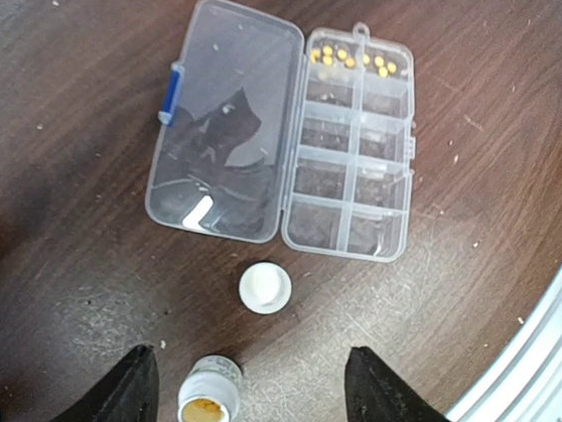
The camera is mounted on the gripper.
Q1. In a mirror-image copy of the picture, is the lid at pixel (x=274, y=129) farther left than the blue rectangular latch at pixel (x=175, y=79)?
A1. Yes.

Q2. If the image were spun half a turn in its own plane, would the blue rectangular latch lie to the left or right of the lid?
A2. Right.

